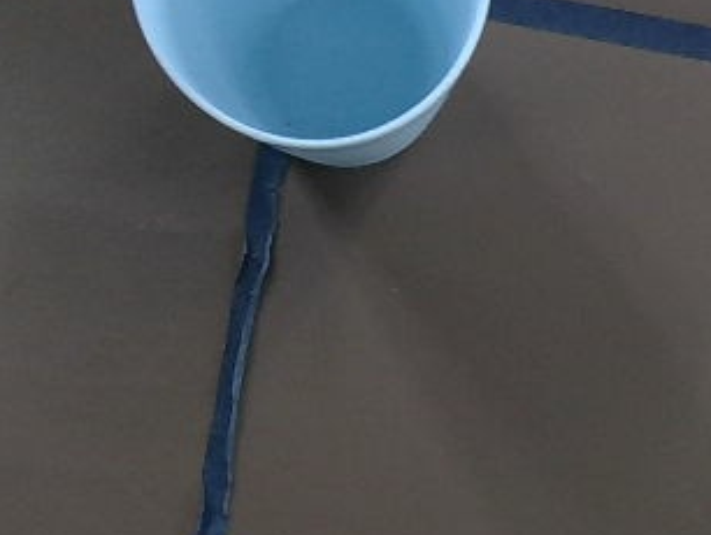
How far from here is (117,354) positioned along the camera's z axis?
0.322 metres

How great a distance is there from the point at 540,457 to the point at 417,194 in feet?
0.278

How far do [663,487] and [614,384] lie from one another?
0.034 meters

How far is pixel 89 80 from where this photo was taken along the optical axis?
329mm

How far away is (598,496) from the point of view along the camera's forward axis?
307 mm

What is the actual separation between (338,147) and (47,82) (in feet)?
0.415

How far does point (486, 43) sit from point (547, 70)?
0.064 feet

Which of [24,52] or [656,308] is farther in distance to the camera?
[24,52]

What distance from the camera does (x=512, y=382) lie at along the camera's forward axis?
1.024 feet

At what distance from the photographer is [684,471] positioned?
306 mm

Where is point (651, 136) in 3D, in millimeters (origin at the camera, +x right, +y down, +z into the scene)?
(87, -39, 316)

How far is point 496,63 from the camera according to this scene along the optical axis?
0.321m

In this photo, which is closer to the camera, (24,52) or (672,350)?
(672,350)

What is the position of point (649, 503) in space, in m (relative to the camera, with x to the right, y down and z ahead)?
(0.086, 0.069, 0.306)

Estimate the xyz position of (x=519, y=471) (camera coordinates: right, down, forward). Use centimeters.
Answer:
(4.8, 5.9, 30.9)

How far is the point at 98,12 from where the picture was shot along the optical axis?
331 mm

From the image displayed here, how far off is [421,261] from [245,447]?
0.075 m

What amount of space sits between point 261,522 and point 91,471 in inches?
2.01

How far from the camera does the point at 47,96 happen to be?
0.330 metres

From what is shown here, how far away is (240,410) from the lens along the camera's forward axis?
0.317 meters
